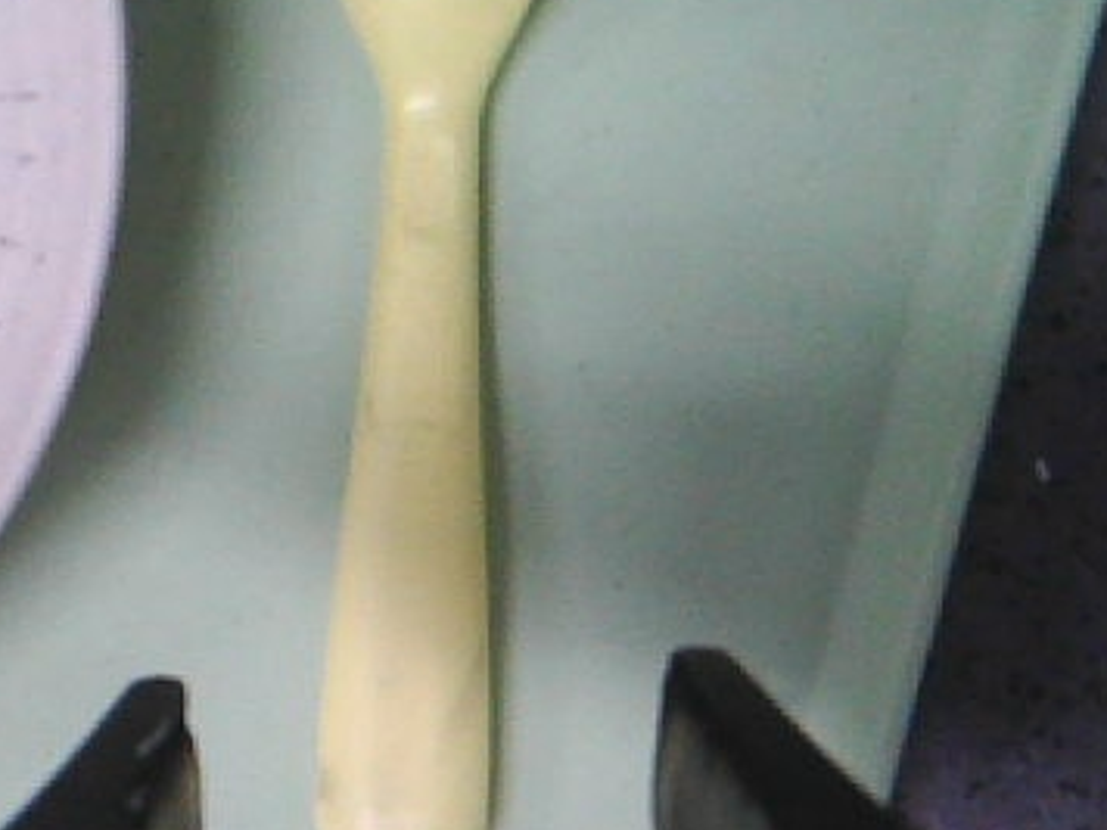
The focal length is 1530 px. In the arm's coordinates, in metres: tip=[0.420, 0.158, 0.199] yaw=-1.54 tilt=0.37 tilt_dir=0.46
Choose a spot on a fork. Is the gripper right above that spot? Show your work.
Fork: pixel (424, 321)
Where the gripper would land: (552, 601)
Gap right in the picture ≈ -0.015 m
Gap up in the picture ≈ 0.036 m
Picture right, in the arm's axes = (cos(yaw), sin(yaw)) = (cos(-1.54), sin(-1.54)) = (0.031, -1.000)
Picture up, in the arm's axes = (-sin(yaw), cos(yaw)) = (1.000, 0.031)
Move = gap right · picture right + gap up · picture up = -0.015 · (0.031, -1.000) + 0.036 · (1.000, 0.031) = (0.036, 0.016) m
New position = tip + move = (0.420, 0.158) + (0.036, 0.016) = (0.456, 0.174) m
Length of the move = √(0.036² + 0.016²) = 0.039 m
Lined up (within 0.02 m)? 0.039 ≥ 0.02, so no
